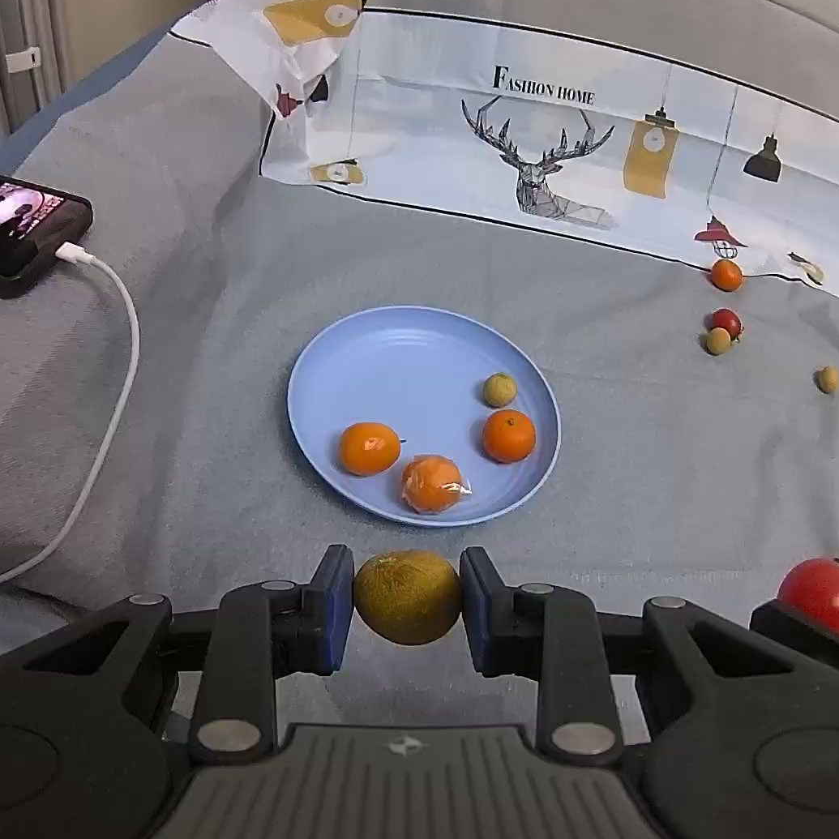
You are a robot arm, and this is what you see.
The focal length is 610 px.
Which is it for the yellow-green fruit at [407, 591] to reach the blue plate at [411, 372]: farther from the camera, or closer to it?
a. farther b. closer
a
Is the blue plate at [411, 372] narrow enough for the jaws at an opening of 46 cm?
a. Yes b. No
a
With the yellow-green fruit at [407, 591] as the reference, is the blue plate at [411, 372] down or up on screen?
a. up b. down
a
